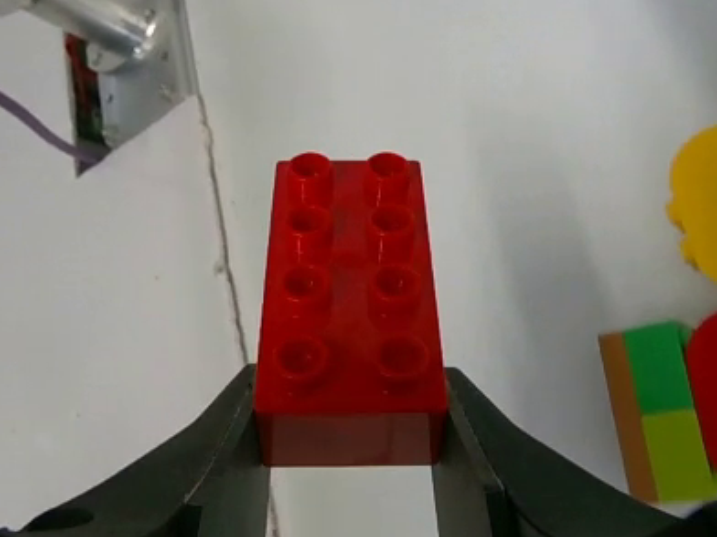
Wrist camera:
Let me know whether the red two-by-four brick at (348, 294) is farther from the camera than 10 inches. True or false?
False.
How far back from the lens is the spot at (602, 470)?
The spot at (602, 470) sits about 11.4 inches away.
The spot at (317, 284) — depth?
Somewhere near 5.2 inches.
Please report the distance between the lens and the spot at (410, 495).
The camera is 13.3 inches from the spot at (410, 495).
